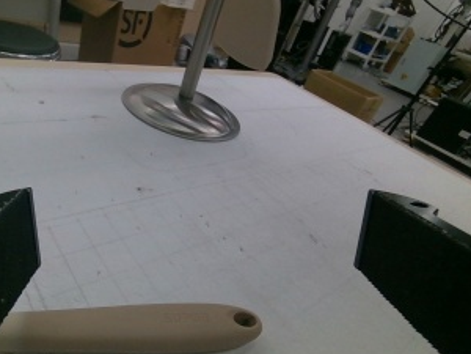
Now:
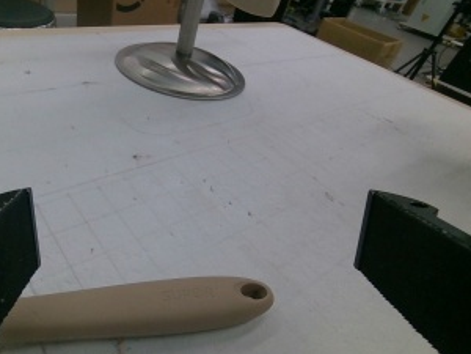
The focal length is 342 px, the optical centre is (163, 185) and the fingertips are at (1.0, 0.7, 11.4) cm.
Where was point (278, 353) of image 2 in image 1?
out of view
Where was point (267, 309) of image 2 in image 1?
[256, 337]
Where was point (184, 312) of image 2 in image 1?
[183, 334]
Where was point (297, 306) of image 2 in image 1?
[282, 336]
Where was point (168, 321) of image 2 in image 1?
[168, 341]
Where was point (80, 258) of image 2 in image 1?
[88, 279]
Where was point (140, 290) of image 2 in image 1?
[144, 311]
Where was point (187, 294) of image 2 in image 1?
[185, 318]
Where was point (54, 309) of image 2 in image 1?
[63, 323]
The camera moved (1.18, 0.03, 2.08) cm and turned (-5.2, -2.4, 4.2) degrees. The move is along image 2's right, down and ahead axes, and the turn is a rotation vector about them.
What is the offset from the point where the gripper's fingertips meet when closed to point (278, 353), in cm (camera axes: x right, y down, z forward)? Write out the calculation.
Match in image 1: out of view, so can't triangulate
Estimated depth ≈ 15.6 cm
Right of the camera = (x - centre x) · depth / focal length = (278 - 163) · 15.6 / 342 = 5.2 cm
Down from the camera = (y - centre y) · depth / focal length = (353 - 185) · 15.6 / 342 = 7.7 cm
From the fingertips = (right, down, depth) - fingertips = (5.2, 7.7, 15.6) - (1.0, 0.7, 11.4) = (4.2, 7.0, 4.2) cm
Is that point where the fingertips would close? no
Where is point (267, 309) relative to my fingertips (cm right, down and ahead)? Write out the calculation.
Match in image 1: (256, 337)
Lens distortion: small, but the point shifts too little to triangulate reliably
Estimated depth ≈ 16.2 cm
Right of the camera = (x - centre x) · depth / focal length = (267 - 163) · 16.2 / 342 = 4.9 cm
Down from the camera = (y - centre y) · depth / focal length = (309 - 185) · 16.2 / 342 = 5.9 cm
From the fingertips = (right, down, depth) - fingertips = (4.9, 5.9, 16.2) - (1.0, 0.7, 11.4) = (3.9, 5.2, 4.8) cm
Is that point where the fingertips would close? no
